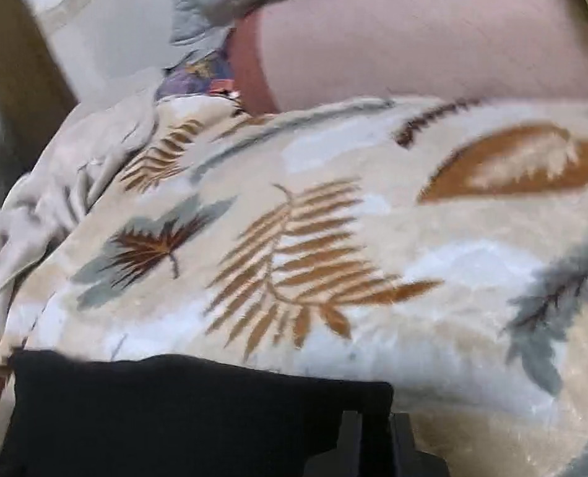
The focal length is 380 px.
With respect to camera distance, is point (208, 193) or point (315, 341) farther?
point (208, 193)

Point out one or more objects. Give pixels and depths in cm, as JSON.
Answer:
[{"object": "black pants", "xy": [166, 431], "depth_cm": 14.9}]

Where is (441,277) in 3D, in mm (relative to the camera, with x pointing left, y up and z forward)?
(-76, -19, 187)

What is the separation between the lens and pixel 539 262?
17.1 centimetres

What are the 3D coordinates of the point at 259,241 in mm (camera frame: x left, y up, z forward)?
(25, -2, 280)

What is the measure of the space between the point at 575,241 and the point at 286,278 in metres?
0.173

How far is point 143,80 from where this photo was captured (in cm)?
74.5

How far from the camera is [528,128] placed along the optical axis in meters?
0.281

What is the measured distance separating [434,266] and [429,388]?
0.073 metres

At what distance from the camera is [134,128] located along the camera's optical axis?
26.28 inches

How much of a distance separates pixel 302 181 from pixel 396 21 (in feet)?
0.860

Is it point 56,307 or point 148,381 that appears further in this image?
point 56,307

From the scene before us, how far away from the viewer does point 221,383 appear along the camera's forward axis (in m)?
0.160

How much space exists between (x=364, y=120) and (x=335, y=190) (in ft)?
0.434

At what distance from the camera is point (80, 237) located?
1.397 ft

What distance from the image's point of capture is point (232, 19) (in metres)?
0.556

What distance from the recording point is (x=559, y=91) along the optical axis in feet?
1.091

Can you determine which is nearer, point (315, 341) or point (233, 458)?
point (233, 458)
